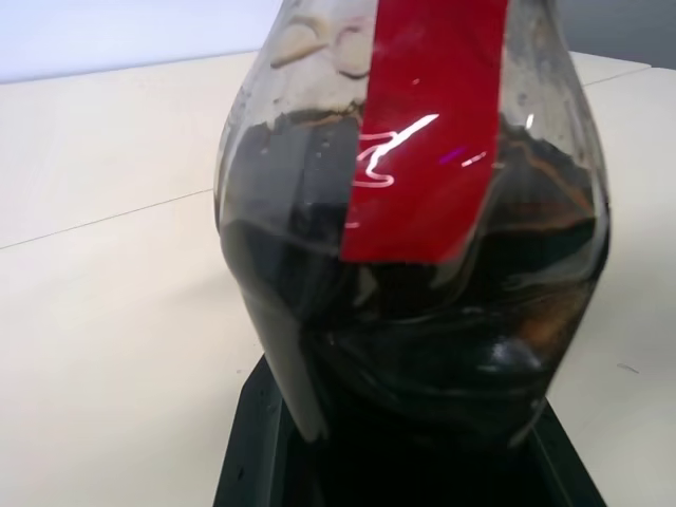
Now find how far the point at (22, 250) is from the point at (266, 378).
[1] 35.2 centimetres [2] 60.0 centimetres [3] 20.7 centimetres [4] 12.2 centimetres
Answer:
3
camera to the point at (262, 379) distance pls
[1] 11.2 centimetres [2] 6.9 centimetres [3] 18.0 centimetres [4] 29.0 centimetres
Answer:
2
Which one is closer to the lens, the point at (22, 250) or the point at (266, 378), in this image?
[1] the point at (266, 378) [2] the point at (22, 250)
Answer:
1
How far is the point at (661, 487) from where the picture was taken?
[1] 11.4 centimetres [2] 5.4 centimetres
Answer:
1
